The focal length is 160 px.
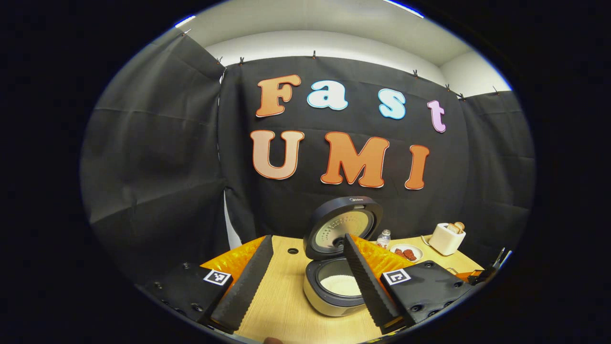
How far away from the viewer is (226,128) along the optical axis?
2.747ft

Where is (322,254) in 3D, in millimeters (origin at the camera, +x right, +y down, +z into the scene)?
(47, 275, 398)

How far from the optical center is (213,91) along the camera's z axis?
0.716 m

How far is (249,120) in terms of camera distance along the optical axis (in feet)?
2.688

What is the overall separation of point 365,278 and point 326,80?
3.205 feet

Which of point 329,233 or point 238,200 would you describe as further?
point 238,200

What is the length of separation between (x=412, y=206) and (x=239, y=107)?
4.364 ft

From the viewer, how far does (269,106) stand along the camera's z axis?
790mm

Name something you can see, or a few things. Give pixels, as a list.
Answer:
- rice cooker (319, 300)
- toaster (443, 237)

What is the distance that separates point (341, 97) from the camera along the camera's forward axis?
2.463 feet

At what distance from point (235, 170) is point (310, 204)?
527 mm

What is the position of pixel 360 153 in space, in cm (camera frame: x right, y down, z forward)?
(28.6, -12.6, 77.4)

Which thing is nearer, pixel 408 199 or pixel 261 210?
pixel 408 199

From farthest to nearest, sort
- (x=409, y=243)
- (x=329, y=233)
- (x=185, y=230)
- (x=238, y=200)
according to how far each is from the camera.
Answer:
(x=238, y=200) → (x=409, y=243) → (x=185, y=230) → (x=329, y=233)

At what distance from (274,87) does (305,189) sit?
2.363 ft

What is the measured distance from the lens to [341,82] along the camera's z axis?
73.3 cm

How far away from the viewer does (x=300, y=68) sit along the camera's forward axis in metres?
0.739

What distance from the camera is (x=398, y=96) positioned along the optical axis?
0.711m
